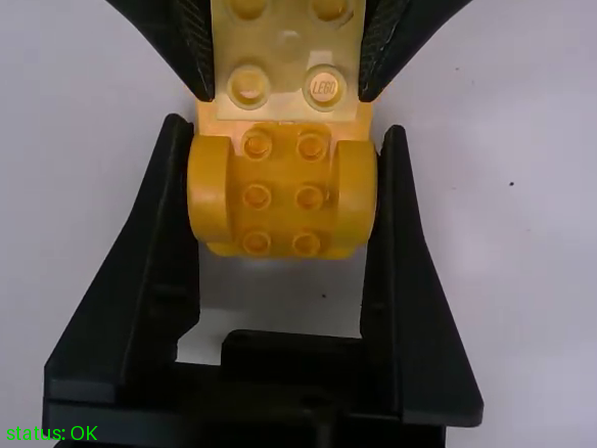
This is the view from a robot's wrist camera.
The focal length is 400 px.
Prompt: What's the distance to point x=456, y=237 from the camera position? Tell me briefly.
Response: 160 millimetres, roughly.

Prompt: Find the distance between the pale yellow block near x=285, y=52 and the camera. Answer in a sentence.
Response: The camera is 90 millimetres from the pale yellow block near x=285, y=52.

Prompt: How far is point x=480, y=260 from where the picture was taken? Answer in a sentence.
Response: The camera is 164 millimetres from point x=480, y=260.

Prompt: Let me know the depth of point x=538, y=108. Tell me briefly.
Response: Around 137 millimetres.

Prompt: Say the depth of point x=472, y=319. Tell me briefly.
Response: About 178 millimetres from the camera.

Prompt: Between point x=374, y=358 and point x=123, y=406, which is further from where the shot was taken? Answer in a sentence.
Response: That's point x=374, y=358.

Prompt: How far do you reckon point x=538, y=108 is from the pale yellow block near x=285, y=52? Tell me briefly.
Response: Somewhere around 98 millimetres.

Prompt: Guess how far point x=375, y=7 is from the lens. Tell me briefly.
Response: 77 millimetres, roughly.

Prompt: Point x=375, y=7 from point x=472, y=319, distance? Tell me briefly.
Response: ~146 millimetres

